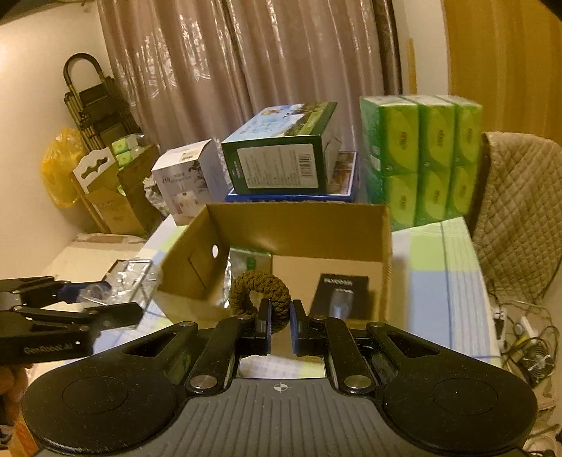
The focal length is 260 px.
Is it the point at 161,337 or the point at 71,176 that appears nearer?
the point at 161,337

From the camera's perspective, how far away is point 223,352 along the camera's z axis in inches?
2.75

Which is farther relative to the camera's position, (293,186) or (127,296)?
(293,186)

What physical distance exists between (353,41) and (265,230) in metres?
1.166

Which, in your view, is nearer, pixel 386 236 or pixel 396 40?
pixel 386 236

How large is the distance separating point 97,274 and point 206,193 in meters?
0.853

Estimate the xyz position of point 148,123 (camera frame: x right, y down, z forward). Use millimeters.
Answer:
(-987, -891, 1636)

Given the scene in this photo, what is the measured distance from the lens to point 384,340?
0.076 m

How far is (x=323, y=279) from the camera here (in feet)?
1.336

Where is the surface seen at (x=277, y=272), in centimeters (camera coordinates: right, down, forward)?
(-0.5, 5.4, 49.1)

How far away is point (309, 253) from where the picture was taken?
0.496 metres

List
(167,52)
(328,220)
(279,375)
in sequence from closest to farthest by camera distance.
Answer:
(279,375) → (328,220) → (167,52)

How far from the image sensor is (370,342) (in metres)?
0.081

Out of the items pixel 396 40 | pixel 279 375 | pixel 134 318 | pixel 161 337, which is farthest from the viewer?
pixel 396 40

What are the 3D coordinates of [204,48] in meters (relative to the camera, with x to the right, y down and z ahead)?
(-0.445, -1.135, 1.176)

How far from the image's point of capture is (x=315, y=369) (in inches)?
13.43

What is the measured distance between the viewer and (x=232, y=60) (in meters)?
1.167

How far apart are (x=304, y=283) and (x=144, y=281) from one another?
301 millimetres

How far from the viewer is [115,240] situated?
123.2 centimetres

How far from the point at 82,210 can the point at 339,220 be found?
5.764ft

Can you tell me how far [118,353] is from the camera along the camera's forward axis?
0.201 feet

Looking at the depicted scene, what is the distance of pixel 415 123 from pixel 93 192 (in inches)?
54.10

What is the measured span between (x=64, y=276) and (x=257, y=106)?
1.464 meters
